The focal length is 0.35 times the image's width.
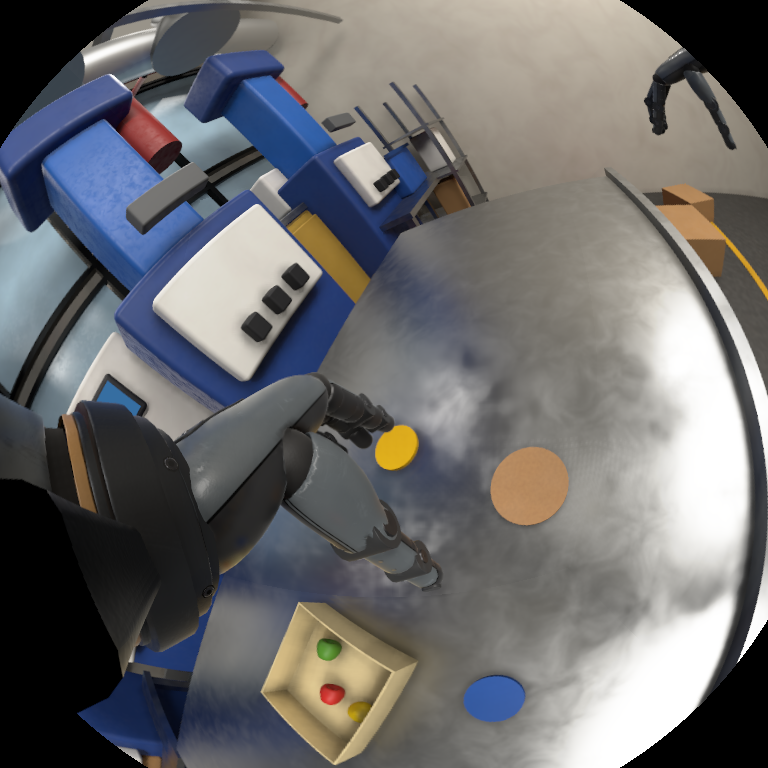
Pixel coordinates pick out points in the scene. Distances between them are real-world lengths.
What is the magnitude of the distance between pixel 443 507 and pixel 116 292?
2.261 m

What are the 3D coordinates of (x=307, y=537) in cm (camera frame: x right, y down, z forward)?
(-14.0, 28.1, 42.9)

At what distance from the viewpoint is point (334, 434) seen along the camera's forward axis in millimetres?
554

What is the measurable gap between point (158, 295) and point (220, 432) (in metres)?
0.799

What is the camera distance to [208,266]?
0.650m

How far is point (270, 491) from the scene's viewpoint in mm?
64

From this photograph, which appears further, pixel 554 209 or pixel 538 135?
pixel 538 135

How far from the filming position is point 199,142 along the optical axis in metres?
1.293

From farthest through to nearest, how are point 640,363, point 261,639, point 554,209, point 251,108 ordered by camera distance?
point 251,108 > point 554,209 > point 261,639 > point 640,363

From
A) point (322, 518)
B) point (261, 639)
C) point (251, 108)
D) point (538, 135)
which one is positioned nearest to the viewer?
point (322, 518)

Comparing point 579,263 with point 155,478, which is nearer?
point 155,478

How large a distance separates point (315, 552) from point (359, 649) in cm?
21.0

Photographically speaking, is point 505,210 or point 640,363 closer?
point 640,363

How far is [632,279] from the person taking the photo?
1.044 ft

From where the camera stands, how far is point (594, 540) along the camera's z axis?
0.196m

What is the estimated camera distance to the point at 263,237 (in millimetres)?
787

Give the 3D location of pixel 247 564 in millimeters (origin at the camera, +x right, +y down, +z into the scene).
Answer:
(-310, 410, 467)

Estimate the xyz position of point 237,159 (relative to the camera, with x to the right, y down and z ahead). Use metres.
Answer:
(-1.338, -2.051, 1.619)

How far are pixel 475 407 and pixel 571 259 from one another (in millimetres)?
393

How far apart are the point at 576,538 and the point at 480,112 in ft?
9.986

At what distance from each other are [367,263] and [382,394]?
1.514m

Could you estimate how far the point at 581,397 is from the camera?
0.978 feet

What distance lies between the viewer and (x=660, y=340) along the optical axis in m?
0.246
